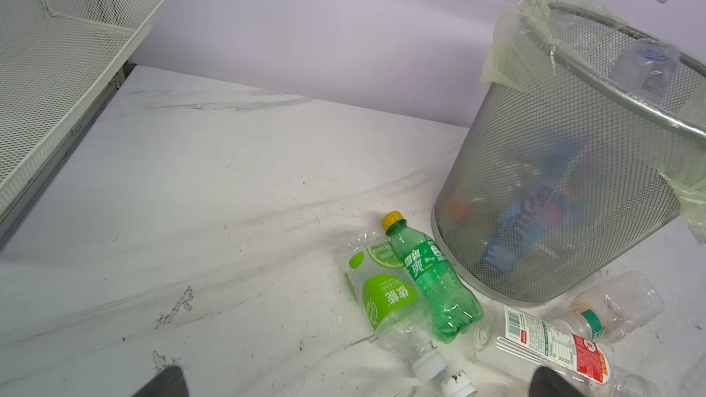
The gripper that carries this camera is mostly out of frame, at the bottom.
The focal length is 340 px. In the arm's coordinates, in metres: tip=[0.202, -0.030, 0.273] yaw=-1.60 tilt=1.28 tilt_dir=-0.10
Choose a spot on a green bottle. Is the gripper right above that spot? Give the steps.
Green bottle: pixel (456, 308)
Where the gripper would land: below the image
Offset right in the image: about 0.163 m
Offset up in the image: about 0.154 m
Image right, in the arm's axes = (cos(yaw), sin(yaw)) = (cos(-1.60), sin(-1.60)) = (-0.029, -1.000)
Image up, in the arm's axes = (-sin(yaw), cos(yaw)) = (1.000, -0.029)
Move = offset right * image right + offset up * image up = 0.163 * (-0.029, -1.000) + 0.154 * (1.000, -0.029) = (0.149, -0.167) m
Goal = tip + move = (0.202, -0.030) + (0.149, -0.167) = (0.351, -0.197) m
Length of the move = sqrt(0.149^2 + (-0.167)^2) = 0.224 m
Lined up (within 0.02 m)? 0.224 >= 0.02, so no
